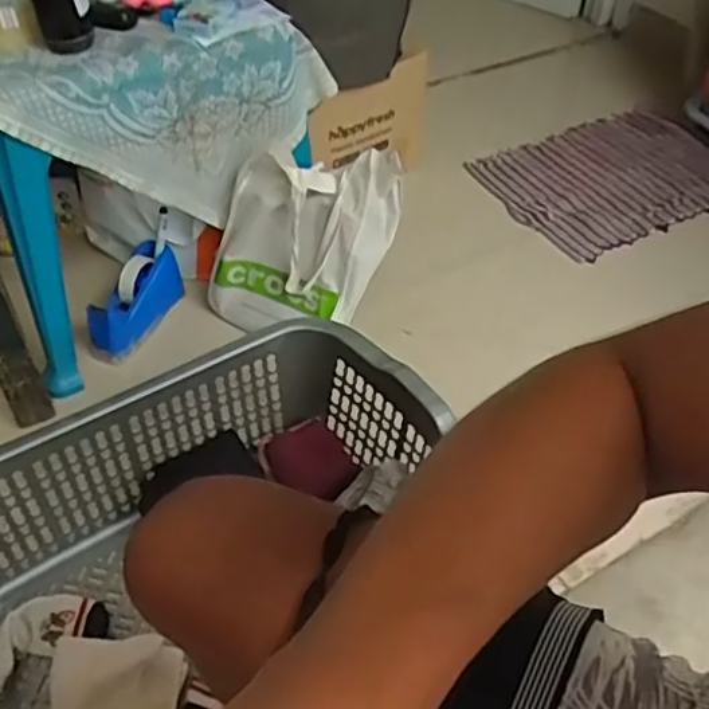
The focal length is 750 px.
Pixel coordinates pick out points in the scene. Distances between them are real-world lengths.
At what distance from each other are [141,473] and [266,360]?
0.712 ft

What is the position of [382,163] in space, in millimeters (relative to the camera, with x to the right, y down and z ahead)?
(40, -278, 1096)

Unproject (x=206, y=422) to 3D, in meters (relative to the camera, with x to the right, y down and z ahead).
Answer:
(-0.196, 0.089, 0.993)

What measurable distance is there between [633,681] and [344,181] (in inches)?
32.55

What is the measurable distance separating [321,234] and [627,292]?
0.621 m

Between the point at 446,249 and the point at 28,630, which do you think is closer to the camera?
the point at 28,630

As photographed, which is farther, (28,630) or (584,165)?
(584,165)

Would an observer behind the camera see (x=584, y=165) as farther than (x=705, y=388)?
Yes

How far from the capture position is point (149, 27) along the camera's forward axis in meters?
0.998

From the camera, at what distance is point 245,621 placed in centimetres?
45.1

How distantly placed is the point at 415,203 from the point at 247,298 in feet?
1.424

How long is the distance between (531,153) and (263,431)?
87.5 centimetres

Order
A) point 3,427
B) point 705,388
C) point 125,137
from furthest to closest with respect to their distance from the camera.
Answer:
point 3,427
point 125,137
point 705,388

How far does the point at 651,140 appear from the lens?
1.550m

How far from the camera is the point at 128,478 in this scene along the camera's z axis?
97.0cm

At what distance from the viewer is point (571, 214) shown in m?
1.464

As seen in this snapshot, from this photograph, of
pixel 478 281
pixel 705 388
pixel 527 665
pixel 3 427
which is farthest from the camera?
pixel 478 281

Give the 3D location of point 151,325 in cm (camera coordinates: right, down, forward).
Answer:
(-33.1, -4.7, 122.4)

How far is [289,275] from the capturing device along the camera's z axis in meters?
1.184

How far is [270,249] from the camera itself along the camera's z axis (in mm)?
1178

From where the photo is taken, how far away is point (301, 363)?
1008 millimetres

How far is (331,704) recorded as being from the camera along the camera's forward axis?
0.218 m

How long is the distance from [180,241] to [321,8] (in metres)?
0.441
